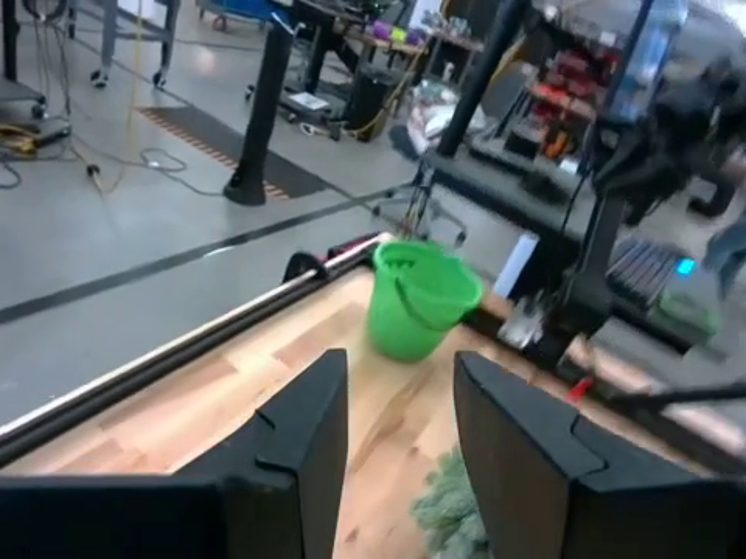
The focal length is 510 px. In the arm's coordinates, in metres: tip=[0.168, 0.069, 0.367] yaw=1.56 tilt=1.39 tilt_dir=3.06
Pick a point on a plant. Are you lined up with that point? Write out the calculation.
Plant: at (448, 514)
Going straight down, the gripper lands: below the picture
Gap right in the picture ≈ 0.174 m
Gap up in the picture ≈ 0.180 m
Picture right, in the arm's axes = (cos(yaw), sin(yaw)) = (cos(1.56), sin(1.56)) = (0.011, 1.000)
Picture up, in the arm's axes = (-sin(yaw), cos(yaw)) = (-1.000, 0.011)
Move = gap right · picture right + gap up · picture up = 0.174 · (0.011, 1.000) + 0.180 · (-1.000, 0.011) = (-0.178, 0.176) m
Goal = tip + move = (0.168, 0.069) + (-0.178, 0.176) = (-0.010, 0.245) m
Distance to move = √((-0.178)² + 0.176²) = 0.250 m
Lined up (within 0.02 m)? 0.250 ≥ 0.02, so no
